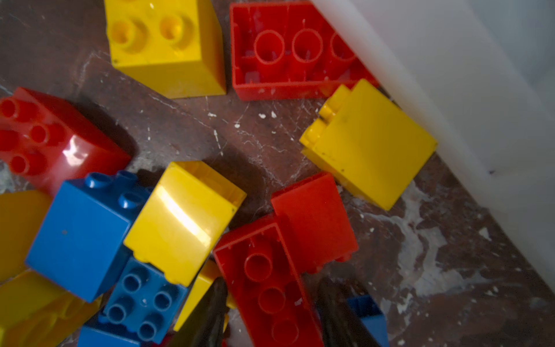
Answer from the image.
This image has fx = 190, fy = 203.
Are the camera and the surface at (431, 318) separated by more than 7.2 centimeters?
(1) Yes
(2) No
(1)
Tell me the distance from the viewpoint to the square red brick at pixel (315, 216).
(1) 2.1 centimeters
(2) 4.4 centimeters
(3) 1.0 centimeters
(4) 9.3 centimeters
(4)
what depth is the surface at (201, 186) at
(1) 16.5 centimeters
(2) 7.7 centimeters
(2)
